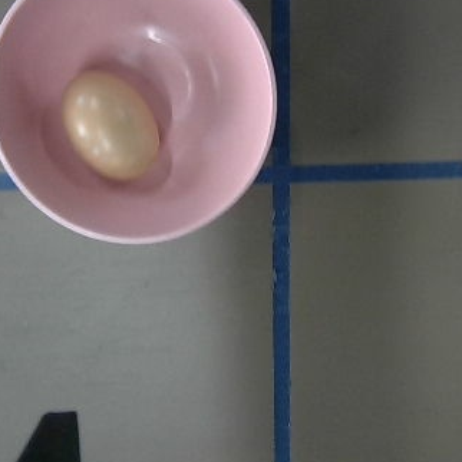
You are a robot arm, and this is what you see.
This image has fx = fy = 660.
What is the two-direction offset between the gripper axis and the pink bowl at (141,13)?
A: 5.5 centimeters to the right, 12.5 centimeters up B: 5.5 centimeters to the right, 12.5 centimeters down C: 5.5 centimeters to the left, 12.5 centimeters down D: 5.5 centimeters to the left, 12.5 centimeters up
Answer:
D
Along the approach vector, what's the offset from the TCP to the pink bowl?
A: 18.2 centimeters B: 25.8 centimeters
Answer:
A
